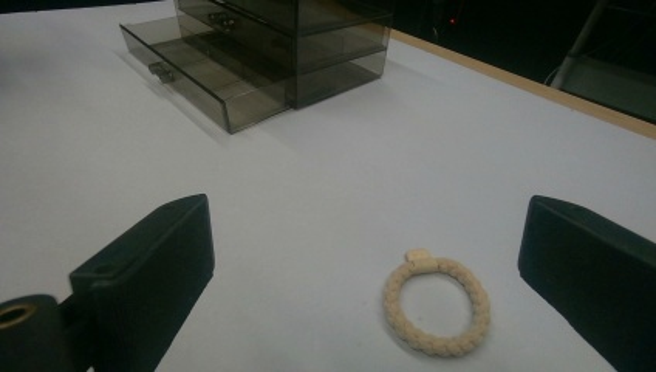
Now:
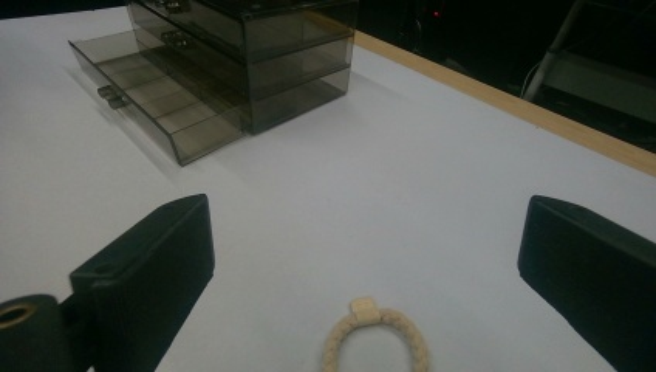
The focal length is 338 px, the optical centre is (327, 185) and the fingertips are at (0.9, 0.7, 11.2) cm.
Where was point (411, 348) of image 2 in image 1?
[470, 294]
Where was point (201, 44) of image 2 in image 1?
[249, 21]
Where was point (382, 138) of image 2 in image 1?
[421, 116]
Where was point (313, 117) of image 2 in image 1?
[352, 96]
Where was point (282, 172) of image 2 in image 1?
[327, 142]
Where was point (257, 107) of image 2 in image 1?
[301, 82]
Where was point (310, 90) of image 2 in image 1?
[347, 71]
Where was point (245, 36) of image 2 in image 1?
[297, 7]
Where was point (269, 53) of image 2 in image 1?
[316, 28]
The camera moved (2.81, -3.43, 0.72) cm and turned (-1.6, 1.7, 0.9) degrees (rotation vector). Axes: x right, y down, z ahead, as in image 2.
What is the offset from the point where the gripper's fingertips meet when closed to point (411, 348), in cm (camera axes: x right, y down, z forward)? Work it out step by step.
In image 1: (470, 294)
Lens distortion: small
With the camera's turn undone = (470, 294) rotated by (1.6, -1.7, -0.9) degrees = (459, 280)
Shift in y = 280 - 348 = -68 px
Pixels from centre = 280 - 185 = 95 px
Depth = (focal length * move down - pixels from centre * move ahead) / shift = (338 * (-3.43) - 95 * 0.72) / (-68) = (-1159.34 - 68.4) / (-68) = -1227.74 / (-68) = 18.1 cm
Right of the camera = (x - centre x) * depth / focal length = (411 - 327) * 18.1 / 338 = 4.5 cm
Down from the camera = (y - centre y) * depth / focal length = (348 - 185) * 18.1 / 338 = 8.7 cm
Offset = (right, down, depth) - fingertips = (4.5, 8.7, 18.1) - (0.9, 0.7, 11.2) = (3.6, 8.0, 6.9) cm
Between the fingers? no
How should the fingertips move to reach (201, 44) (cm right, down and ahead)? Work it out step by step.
In image 1: (249, 21)
Lens distortion: small
With the camera's turn undone = (249, 21) rotated by (1.6, -1.7, -0.9) degrees = (234, 9)
Shift in y = 9 - 44 = -35 px
Pixels from centre = 9 - 185 = -176 px
Depth = (focal length * move down - pixels from centre * move ahead) / shift = (338 * (-3.43) - (-176) * 0.72) / (-35) = (-1159.34 - (-126.72)) / (-35) = -1032.62 / (-35) = 29.5 cm
Right of the camera = (x - centre x) * depth / focal length = (201 - 327) * 29.5 / 338 = -11.0 cm
Down from the camera = (y - centre y) * depth / focal length = (44 - 185) * 29.5 / 338 = -12.3 cm
Offset = (right, down, depth) - fingertips = (-11.0, -12.3, 29.5) - (0.9, 0.7, 11.2) = (-11.9, -13.0, 18.3) cm
Between the fingers? no
